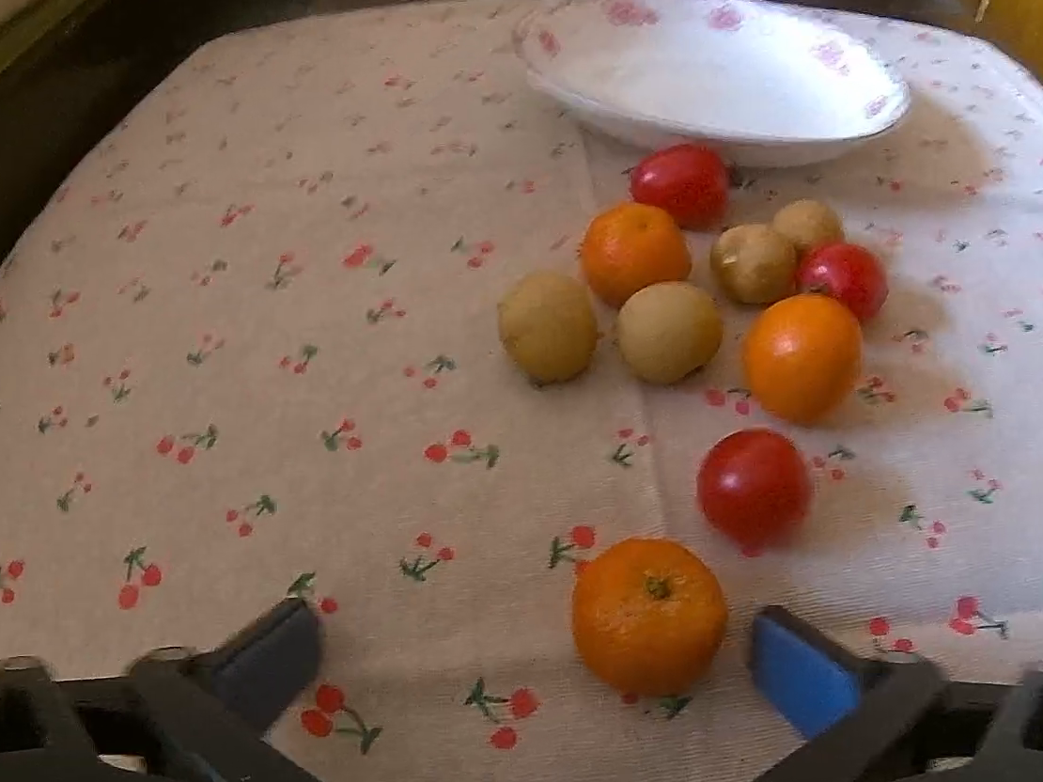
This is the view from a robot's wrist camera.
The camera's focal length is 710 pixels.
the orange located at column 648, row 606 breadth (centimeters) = 3.2
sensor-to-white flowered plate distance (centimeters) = 31.1
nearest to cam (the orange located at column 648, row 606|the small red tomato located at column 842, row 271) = orange
